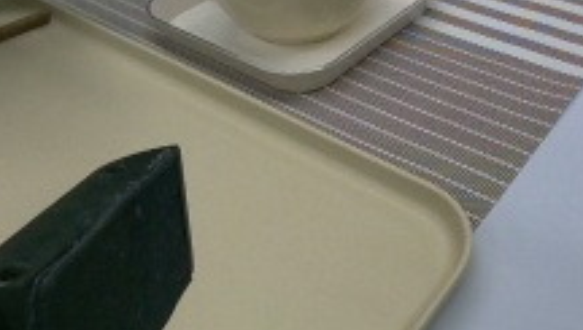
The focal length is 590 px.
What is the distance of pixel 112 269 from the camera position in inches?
2.95

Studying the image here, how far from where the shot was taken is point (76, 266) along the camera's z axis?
0.224 ft

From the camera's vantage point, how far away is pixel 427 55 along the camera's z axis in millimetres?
346

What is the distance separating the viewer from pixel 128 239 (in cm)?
7.8

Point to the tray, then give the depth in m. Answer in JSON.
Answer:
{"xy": [228, 217], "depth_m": 0.269}

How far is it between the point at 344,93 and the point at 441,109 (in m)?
0.056

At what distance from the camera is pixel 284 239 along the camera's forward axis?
25.5cm

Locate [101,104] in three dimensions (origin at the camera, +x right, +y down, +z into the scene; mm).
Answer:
(-102, -34, 343)

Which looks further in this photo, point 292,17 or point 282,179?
point 292,17

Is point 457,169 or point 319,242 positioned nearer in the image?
point 319,242

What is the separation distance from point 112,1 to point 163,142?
0.575 ft

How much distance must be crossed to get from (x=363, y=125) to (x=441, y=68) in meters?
0.068

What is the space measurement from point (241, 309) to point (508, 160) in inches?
5.57

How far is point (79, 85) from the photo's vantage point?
0.359 m

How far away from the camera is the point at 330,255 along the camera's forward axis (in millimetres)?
245

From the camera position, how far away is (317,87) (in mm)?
330

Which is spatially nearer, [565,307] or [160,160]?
[160,160]

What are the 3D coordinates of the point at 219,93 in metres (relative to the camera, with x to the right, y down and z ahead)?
(-0.037, -0.039, 0.324)
